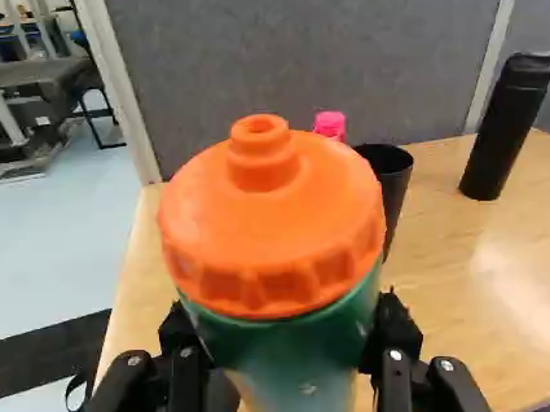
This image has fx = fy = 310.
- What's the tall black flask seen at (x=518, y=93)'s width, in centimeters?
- 7.3 centimeters
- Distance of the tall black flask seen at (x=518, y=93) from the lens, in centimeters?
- 48.4 centimeters
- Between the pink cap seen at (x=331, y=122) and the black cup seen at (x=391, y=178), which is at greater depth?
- The pink cap
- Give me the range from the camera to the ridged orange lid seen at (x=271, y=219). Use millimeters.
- 77 millimeters
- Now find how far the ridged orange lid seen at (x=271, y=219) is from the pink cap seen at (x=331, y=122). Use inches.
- 18.0 inches
